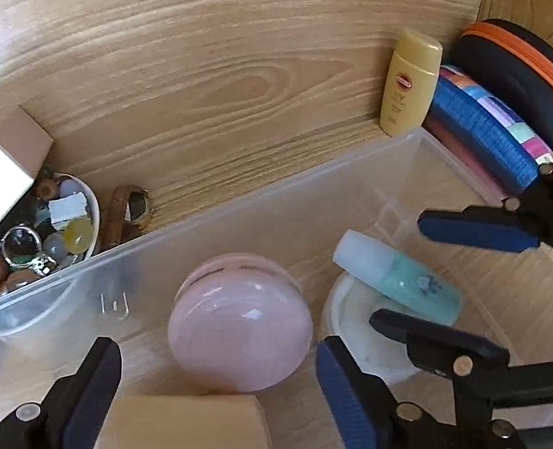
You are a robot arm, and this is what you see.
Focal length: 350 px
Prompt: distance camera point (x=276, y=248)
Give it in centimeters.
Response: Maybe 18.6 cm.

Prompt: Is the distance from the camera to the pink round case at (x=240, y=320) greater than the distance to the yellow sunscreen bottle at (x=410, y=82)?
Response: no

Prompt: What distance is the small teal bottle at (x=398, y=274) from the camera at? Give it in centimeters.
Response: Roughly 16.1 cm.

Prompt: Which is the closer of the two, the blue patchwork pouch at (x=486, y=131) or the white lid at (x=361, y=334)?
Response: The nearer one is the white lid.

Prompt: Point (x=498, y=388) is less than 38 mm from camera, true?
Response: no

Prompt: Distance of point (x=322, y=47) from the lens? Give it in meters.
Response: 0.245 m, roughly.

